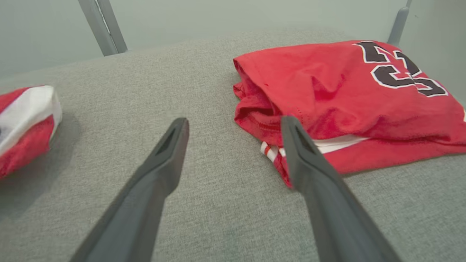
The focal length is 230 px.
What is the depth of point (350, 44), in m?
0.266
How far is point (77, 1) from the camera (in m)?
0.590
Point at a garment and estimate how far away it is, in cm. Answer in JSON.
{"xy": [383, 119], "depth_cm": 18.2}
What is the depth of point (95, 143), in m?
0.223
